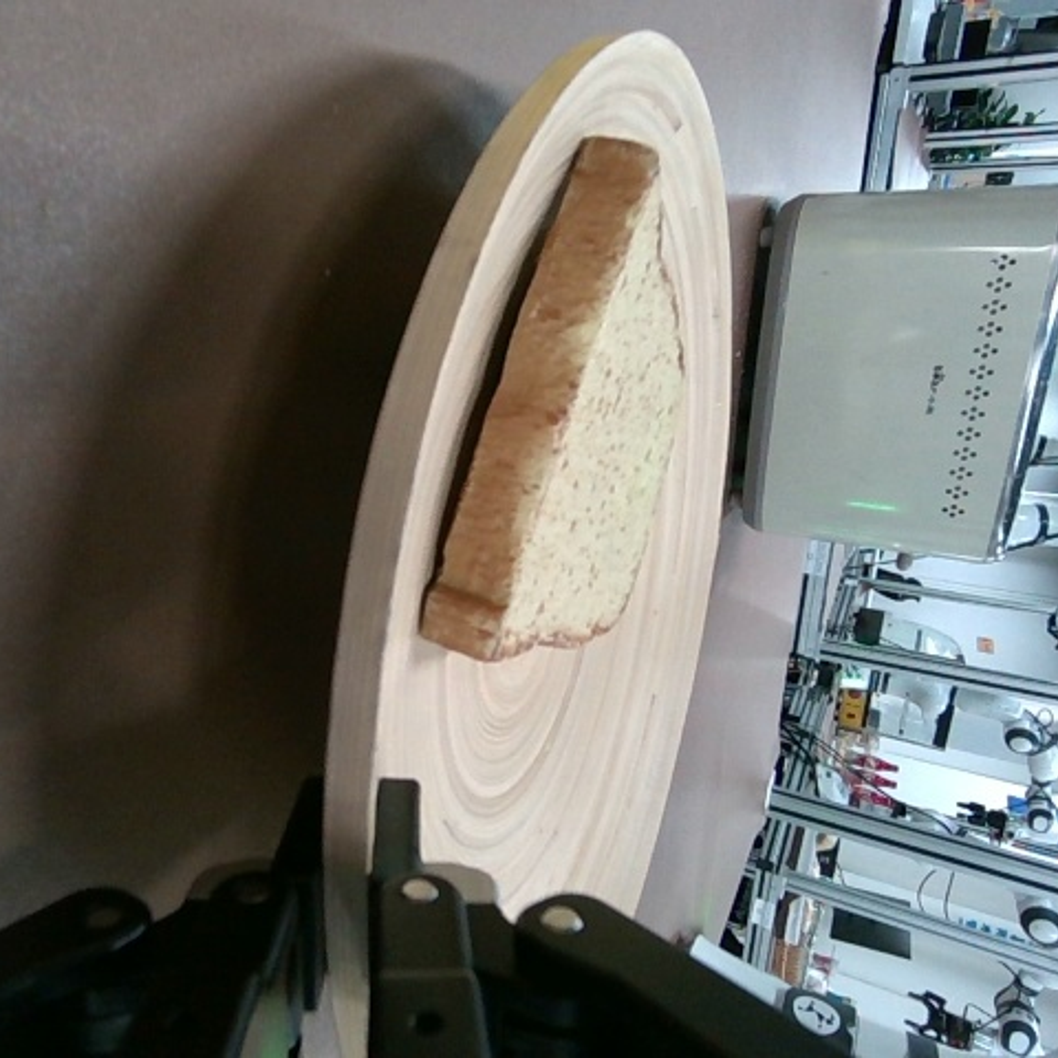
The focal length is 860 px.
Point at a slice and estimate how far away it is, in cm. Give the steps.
Position in the image: (547, 538)
Endpoints: (508, 655), (658, 200)
Size in the image = √((658 − 508)² + (655 − 200)²) = 479 px
Physical size ≈ 10.4 cm
Distance = focal length × physical size / size in the image = 860 × 10.4 / 479 = 18.7 cm
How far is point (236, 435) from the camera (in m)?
0.160
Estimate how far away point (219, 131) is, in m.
0.145
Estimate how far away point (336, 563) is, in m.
0.196
